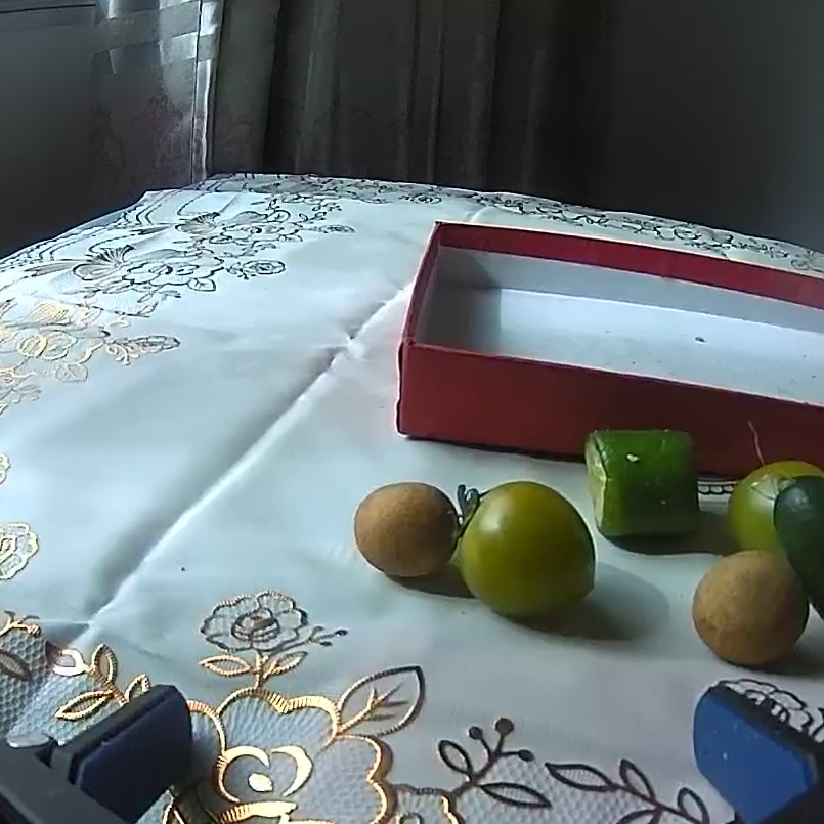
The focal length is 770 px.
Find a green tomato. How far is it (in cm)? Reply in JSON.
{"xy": [524, 559], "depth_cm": 17.7}
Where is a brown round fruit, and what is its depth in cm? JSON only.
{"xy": [404, 526], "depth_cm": 18.9}
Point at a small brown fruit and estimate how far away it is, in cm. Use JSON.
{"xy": [746, 600], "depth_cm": 17.2}
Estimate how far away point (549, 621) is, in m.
0.186
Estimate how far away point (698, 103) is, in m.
1.146
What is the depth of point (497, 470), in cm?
25.0
